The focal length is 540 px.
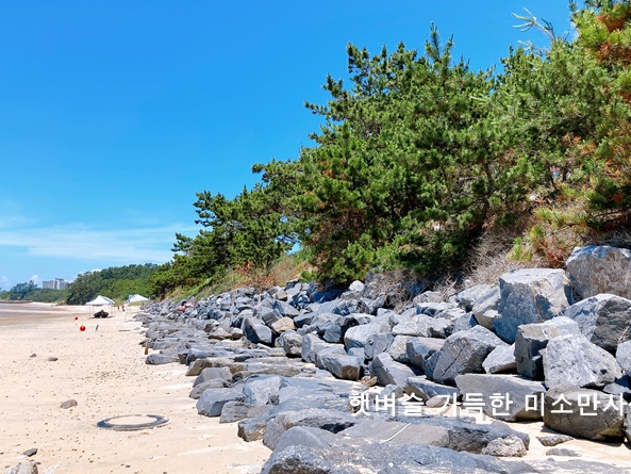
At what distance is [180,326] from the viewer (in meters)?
23.3

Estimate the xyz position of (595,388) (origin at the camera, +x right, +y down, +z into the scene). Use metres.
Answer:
(2.41, 1.30, 4.69)

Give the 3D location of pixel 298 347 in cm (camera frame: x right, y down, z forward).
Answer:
(-36, 230, 1115)

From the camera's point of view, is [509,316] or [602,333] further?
[509,316]

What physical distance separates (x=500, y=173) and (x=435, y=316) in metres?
3.38

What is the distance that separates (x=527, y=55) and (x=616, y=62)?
7.30 m

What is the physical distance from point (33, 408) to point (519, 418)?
660 centimetres

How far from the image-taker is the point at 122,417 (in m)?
6.90

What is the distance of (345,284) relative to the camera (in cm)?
1476

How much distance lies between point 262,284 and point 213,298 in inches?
235

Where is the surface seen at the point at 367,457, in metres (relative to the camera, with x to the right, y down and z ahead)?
(0.31, 1.33, 3.25)

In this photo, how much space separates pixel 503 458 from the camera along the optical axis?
4029 mm

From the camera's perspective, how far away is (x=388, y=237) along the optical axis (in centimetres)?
1365

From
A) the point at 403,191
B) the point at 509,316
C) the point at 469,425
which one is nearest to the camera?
the point at 469,425

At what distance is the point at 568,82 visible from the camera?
946cm

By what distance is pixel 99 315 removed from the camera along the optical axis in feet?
145

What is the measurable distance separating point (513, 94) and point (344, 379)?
21.9ft

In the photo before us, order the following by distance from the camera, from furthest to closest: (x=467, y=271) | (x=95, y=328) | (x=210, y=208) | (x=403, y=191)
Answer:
(x=210, y=208), (x=95, y=328), (x=403, y=191), (x=467, y=271)

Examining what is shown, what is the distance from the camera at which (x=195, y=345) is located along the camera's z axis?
13483mm

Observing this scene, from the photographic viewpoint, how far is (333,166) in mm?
14142

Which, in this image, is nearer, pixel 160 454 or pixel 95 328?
pixel 160 454

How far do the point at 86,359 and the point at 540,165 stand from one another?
39.6 ft

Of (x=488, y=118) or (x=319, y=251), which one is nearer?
(x=488, y=118)
